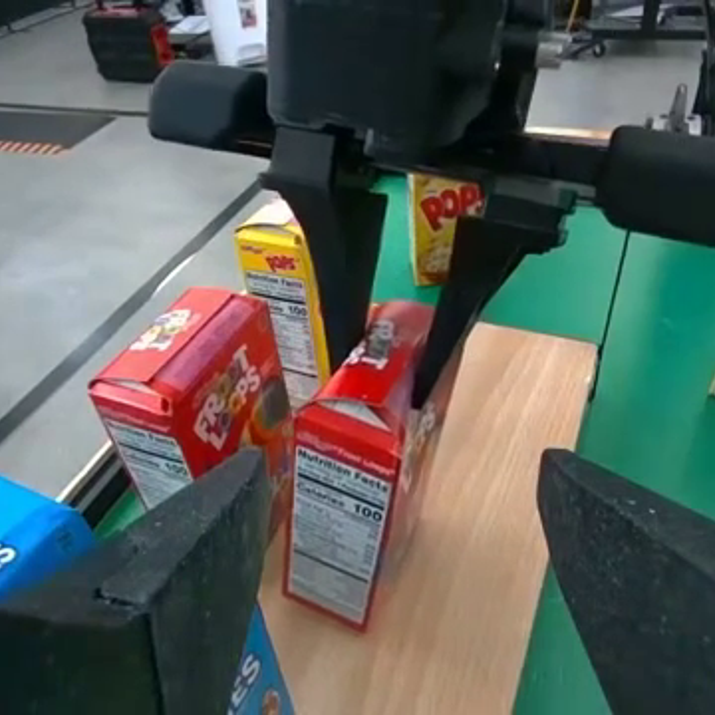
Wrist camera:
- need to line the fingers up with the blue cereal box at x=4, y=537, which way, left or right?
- left
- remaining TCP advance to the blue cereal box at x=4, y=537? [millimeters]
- 65 millimeters
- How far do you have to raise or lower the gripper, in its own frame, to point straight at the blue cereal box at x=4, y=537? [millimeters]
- 59 millimeters down
